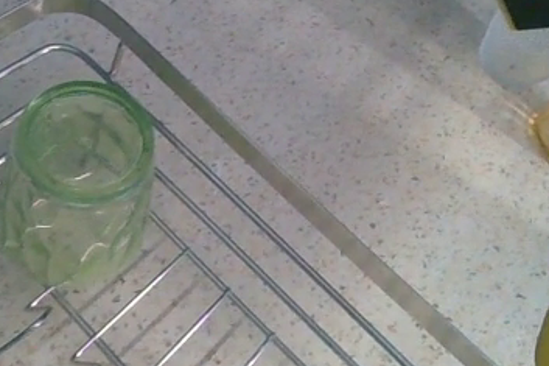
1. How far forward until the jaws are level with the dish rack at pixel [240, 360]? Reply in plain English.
Approx. 15.2cm.
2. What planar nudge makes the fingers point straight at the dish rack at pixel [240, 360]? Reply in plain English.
0.4cm right and 18.4cm down to line up with the dish rack at pixel [240, 360].
